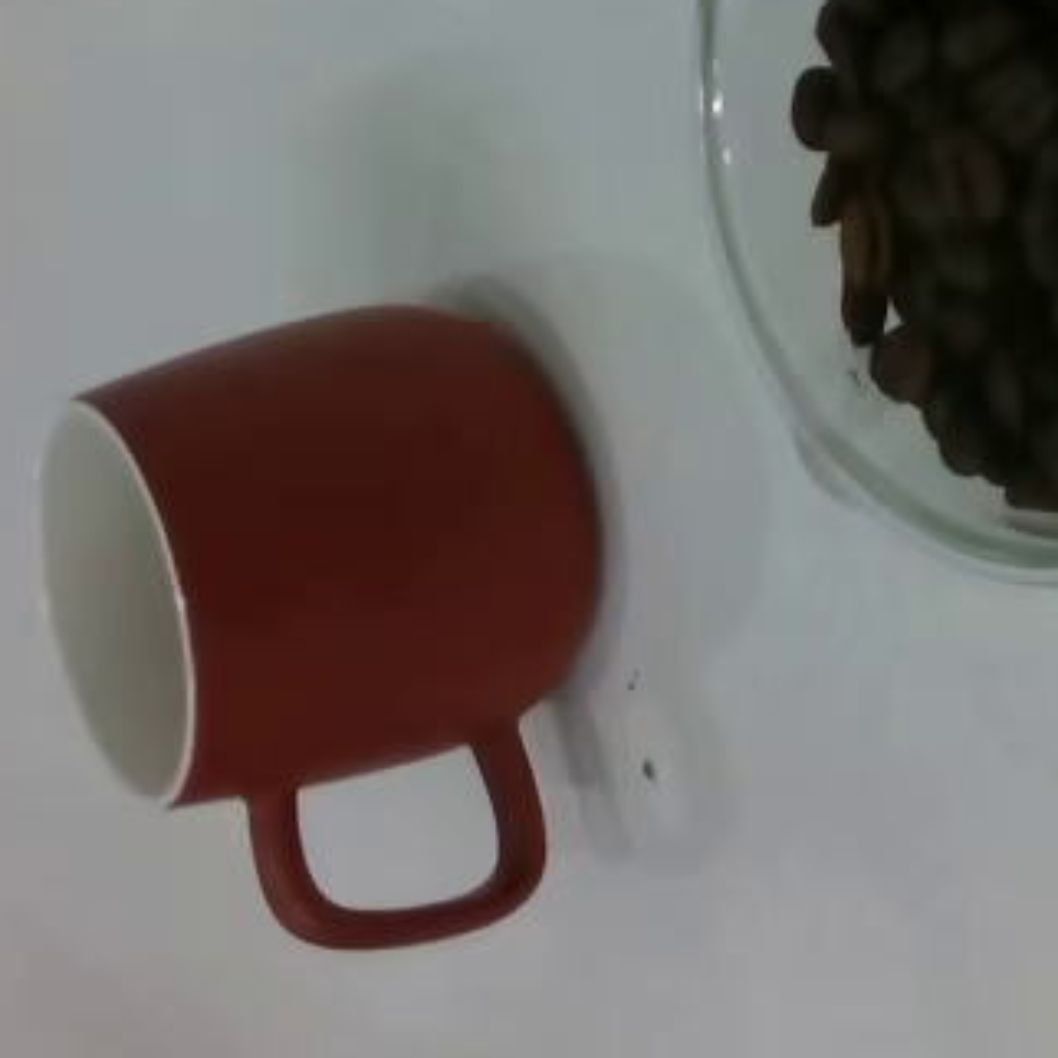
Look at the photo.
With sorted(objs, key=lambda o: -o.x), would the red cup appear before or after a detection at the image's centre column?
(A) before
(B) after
B
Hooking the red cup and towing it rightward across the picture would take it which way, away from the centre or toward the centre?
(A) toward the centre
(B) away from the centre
A
